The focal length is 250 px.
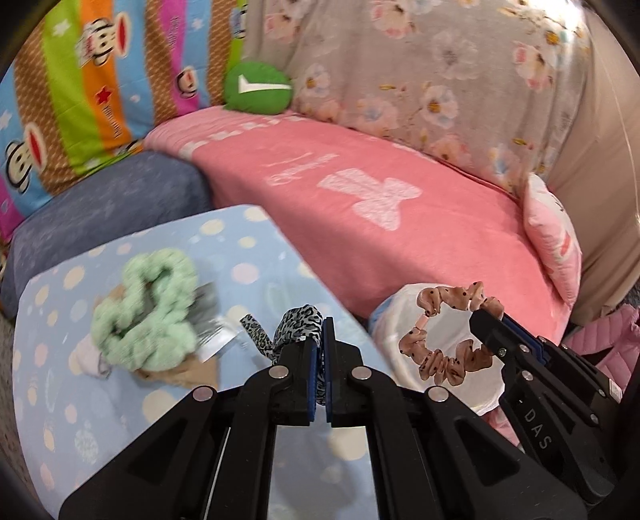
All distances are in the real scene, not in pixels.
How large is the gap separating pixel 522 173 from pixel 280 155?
0.94 m

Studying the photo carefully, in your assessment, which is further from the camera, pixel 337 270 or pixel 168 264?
pixel 337 270

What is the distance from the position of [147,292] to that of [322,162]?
580 millimetres

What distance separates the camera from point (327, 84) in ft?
3.04

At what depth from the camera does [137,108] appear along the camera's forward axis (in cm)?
60.6

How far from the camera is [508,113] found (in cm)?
59.8

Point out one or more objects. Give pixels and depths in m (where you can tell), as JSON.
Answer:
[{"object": "grey paper tag", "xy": [210, 332], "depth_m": 0.289}, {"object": "white tick", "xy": [258, 86], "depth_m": 0.956}, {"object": "grey leopard-print fabric hair tie", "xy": [298, 326]}, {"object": "peach black-dotted fabric scrunchie", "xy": [444, 352]}, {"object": "tan fabric bow", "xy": [188, 370], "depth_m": 0.241}, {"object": "fluffy mint-green scrunchie", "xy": [144, 308], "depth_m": 0.233}]

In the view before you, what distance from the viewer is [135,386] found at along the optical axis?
22.6 centimetres

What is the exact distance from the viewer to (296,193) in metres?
0.53

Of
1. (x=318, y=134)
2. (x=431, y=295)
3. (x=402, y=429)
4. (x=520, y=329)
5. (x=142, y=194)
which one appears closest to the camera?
(x=402, y=429)

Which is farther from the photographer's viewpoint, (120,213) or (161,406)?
(120,213)

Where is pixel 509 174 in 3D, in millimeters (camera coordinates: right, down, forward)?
(774, -351, 746)

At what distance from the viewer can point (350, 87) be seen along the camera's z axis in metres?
0.89

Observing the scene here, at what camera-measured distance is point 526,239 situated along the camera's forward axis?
0.59 m

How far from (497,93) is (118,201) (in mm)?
1315

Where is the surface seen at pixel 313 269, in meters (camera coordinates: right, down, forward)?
(-0.017, 0.022, 0.588)

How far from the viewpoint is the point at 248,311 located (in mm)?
351

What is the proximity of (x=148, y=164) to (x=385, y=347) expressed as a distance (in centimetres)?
91.9
